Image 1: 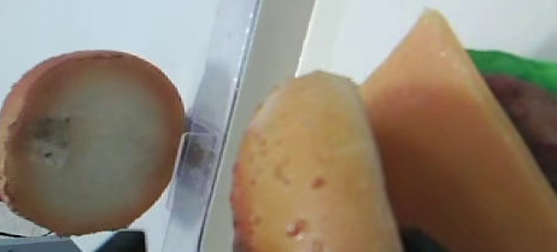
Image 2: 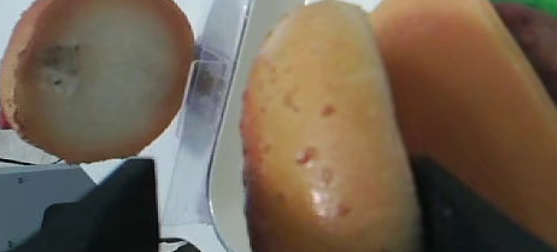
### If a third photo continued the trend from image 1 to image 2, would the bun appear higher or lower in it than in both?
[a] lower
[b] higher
[b]

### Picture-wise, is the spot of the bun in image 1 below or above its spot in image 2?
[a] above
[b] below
[b]

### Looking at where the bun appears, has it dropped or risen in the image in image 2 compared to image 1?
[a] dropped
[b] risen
[b]

